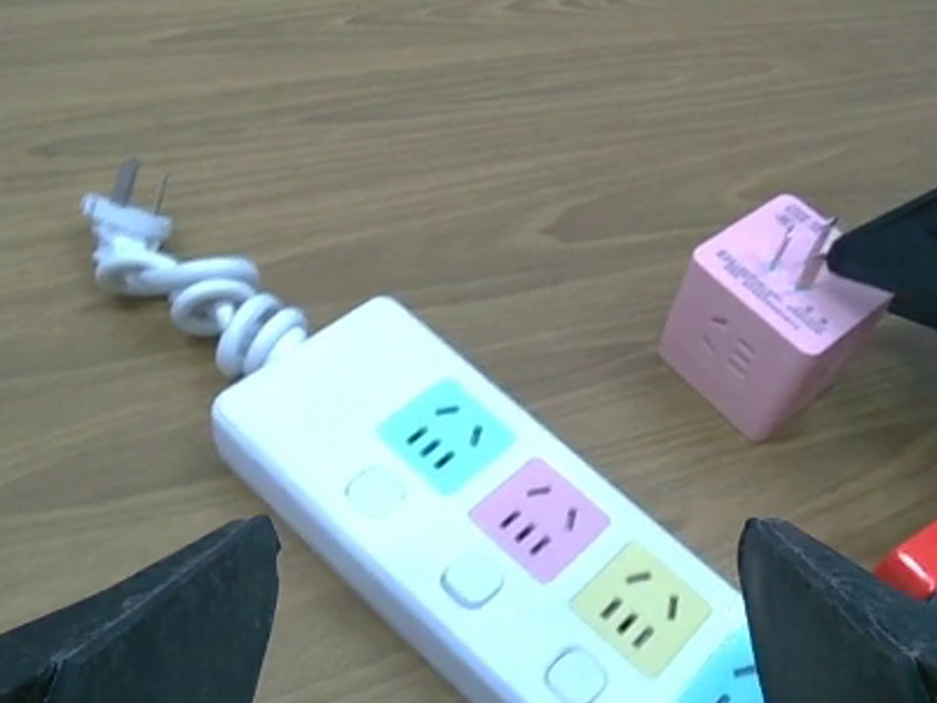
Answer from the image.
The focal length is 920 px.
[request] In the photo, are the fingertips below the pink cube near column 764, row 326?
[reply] yes
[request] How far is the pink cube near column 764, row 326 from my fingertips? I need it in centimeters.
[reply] 20.0 cm
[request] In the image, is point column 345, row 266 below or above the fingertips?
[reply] above
